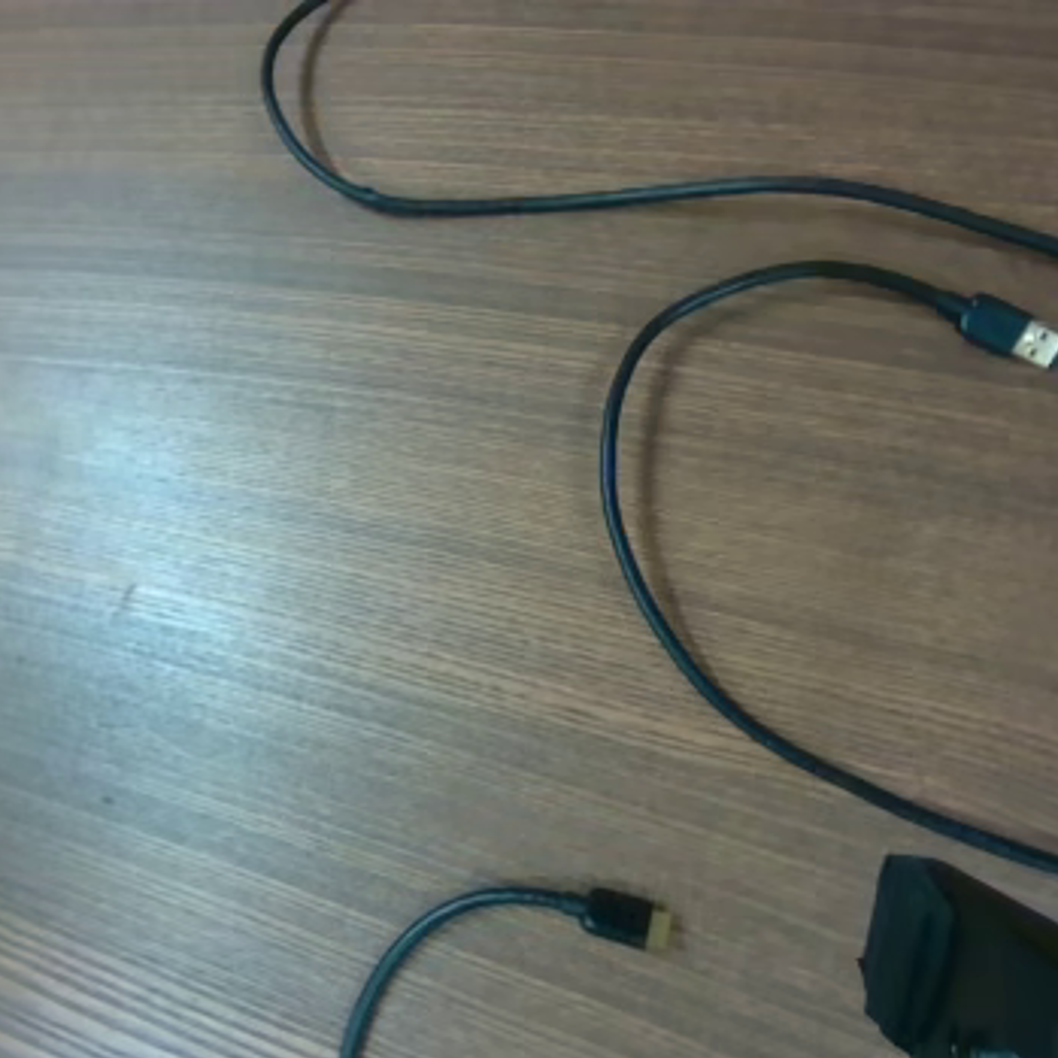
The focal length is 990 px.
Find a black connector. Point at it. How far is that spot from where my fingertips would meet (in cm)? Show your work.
Where the fingertips would meet: at (415, 904), depth ≈ 9.5 cm
Black connector: at (995, 322), depth ≈ 33.1 cm
Ahead = object depth − fingertip depth = 33.1 − 9.5 = 23.6 cm
Right of the fingertips ≈ 19.7 cm
Down from the fingertips ≈ -11.0 cm
Distance = √(ahead² + right² + down²) = √(23.6² + 19.7² + (-11.0)²) = 32.7 cm
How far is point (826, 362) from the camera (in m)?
0.352
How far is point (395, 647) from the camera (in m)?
0.369
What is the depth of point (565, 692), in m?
0.347
